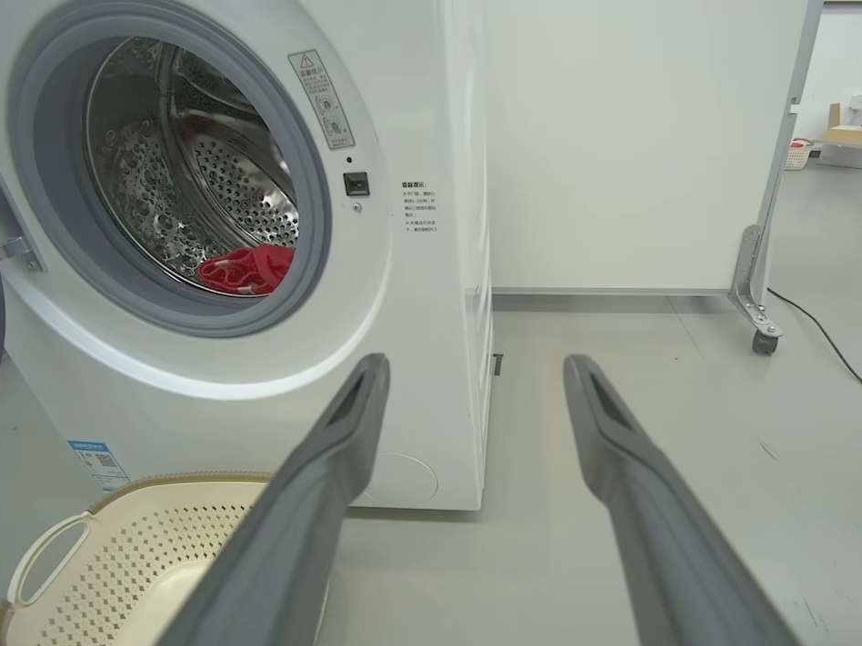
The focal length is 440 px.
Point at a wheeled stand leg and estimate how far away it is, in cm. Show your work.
Location: (764, 343)
Edge pixels: (741, 242), (762, 353)
Apparent size = √((762 − 741)² + (353 − 242)²) = 113 px
Actual size ≈ 25.0 cm
Distance = focal length × actual size ÷ apparent size = 440 × 25.0 ÷ 113 = 97.3 cm
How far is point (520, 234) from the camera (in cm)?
100.2
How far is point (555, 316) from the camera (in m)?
1.14
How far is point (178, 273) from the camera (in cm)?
56.6
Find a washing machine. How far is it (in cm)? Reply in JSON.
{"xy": [182, 171], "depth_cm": 74.5}
